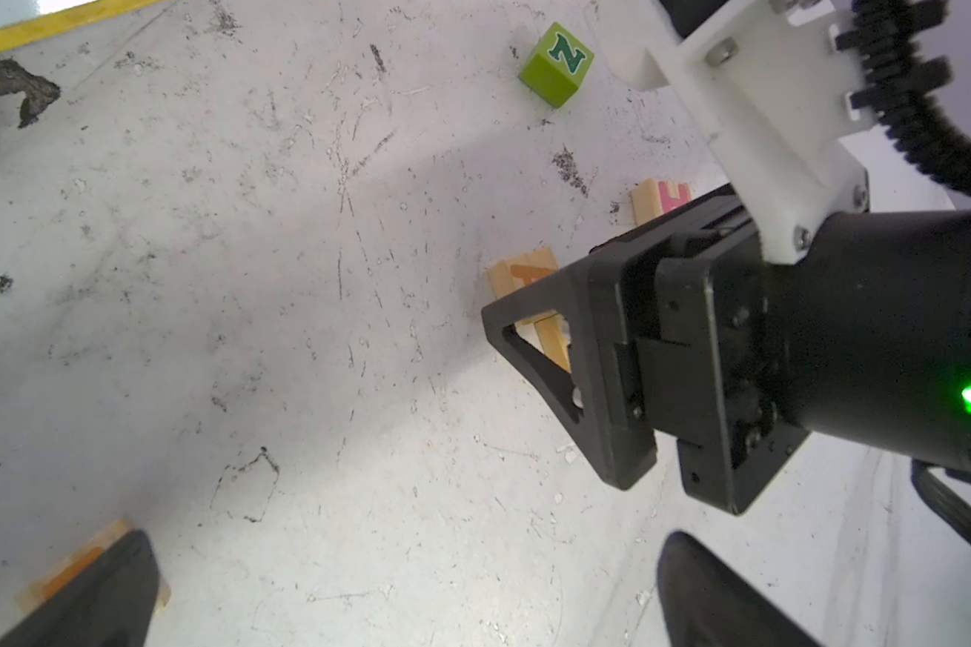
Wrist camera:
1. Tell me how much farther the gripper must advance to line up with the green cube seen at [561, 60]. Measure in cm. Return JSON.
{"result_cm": 22.9}
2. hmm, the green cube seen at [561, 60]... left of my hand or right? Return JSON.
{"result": "right"}
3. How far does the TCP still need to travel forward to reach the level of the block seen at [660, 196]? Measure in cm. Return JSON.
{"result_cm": 20.2}
